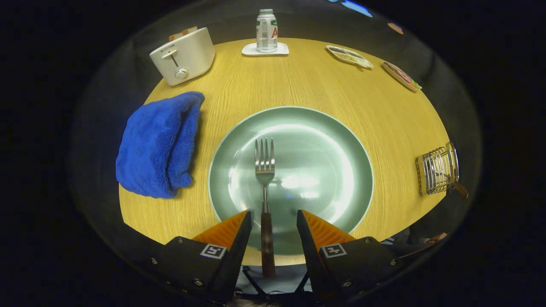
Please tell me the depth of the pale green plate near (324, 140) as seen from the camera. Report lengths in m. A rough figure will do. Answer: roughly 0.17 m
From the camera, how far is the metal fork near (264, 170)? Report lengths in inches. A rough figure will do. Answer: roughly 6 in
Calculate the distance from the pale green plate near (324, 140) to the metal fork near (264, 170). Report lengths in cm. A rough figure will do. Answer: roughly 9 cm
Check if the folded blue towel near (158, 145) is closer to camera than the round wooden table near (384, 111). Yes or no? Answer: yes
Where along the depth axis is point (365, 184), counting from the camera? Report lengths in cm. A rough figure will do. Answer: roughly 14 cm
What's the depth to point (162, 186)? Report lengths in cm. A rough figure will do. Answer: roughly 11 cm
